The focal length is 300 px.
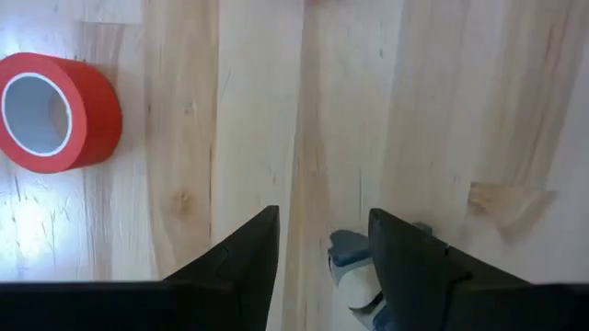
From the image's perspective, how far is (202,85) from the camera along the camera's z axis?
160 mm

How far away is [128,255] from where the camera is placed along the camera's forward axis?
189 millimetres

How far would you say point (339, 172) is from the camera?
0.158 meters

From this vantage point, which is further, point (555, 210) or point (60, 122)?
point (60, 122)

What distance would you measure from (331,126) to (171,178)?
0.320 ft

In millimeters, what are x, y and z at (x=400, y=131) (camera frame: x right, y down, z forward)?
(52, -19, 149)

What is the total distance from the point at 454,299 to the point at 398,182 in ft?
0.334

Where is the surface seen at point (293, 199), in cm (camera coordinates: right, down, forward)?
(-0.2, 1.8, 16.5)

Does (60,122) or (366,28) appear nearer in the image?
(366,28)

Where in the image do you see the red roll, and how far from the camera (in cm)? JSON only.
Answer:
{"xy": [55, 110], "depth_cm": 17.7}

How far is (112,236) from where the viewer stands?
0.188 meters

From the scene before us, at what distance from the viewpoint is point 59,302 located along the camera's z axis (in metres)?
0.036

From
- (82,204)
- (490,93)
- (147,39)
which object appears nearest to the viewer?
(490,93)

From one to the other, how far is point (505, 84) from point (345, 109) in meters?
0.075

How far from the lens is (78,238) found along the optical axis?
0.192 metres

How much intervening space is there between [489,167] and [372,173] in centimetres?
5.7

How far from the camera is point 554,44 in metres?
0.131

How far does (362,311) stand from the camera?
6.82 inches
